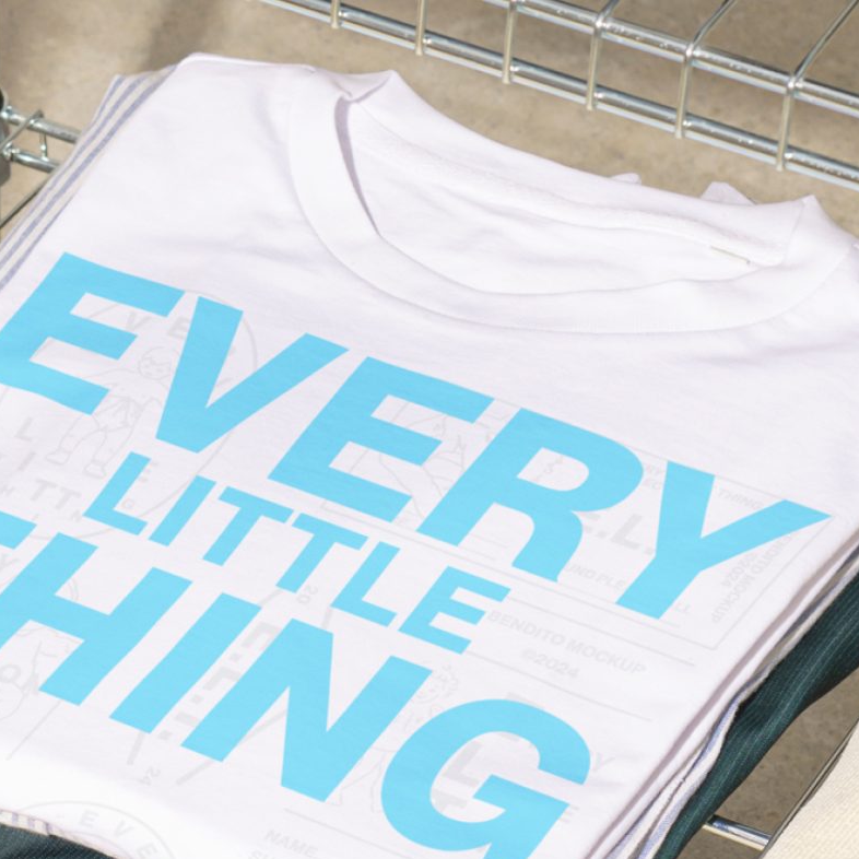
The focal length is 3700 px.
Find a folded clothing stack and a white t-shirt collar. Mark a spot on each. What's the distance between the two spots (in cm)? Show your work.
Folded clothing stack: pixel (352, 517), depth ~ 131.8 cm
White t-shirt collar: pixel (543, 192), depth ~ 141.7 cm
Difference across the image ~ 14.6 cm
Depth difference = 141.7 - 131.8 = 9.9 cm
Straight-line distance = sqrt(difference across the image**2 + depth difference**2) = sqrt(14.6**2 + 9.9**2) = 17.6 cm
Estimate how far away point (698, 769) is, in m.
1.28
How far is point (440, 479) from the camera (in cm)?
132.9
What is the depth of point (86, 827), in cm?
124.7
